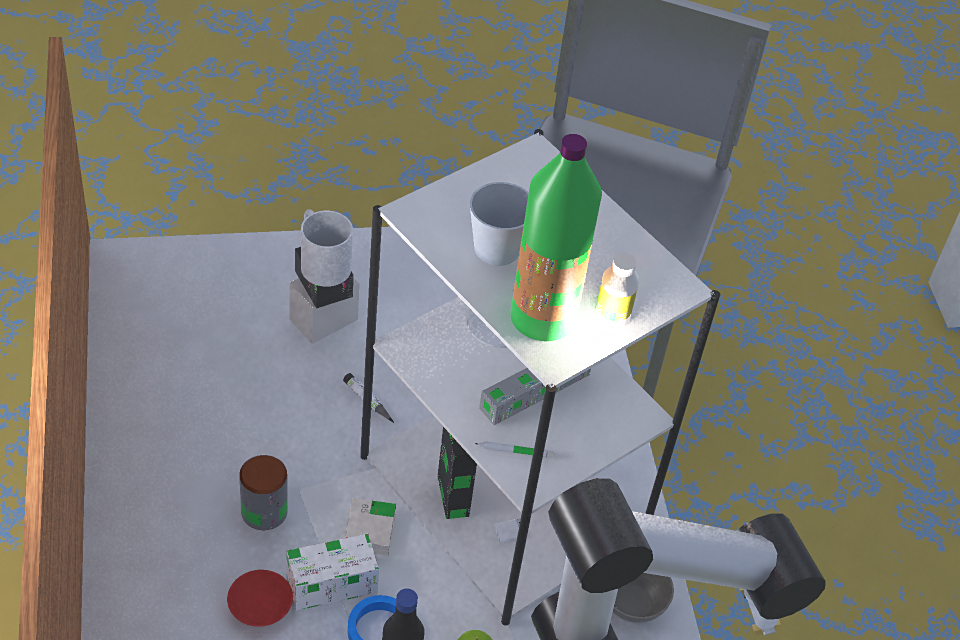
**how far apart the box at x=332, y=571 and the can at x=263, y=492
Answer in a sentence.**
The estimated distance from the can at x=263, y=492 to the box at x=332, y=571 is 0.16 m.

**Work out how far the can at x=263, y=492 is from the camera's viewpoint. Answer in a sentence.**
Judging by eye, the can at x=263, y=492 is 2.44 m from the camera.

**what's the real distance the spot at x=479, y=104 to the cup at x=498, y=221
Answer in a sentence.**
The vector from the spot at x=479, y=104 to the cup at x=498, y=221 has a length of 2.14 m.

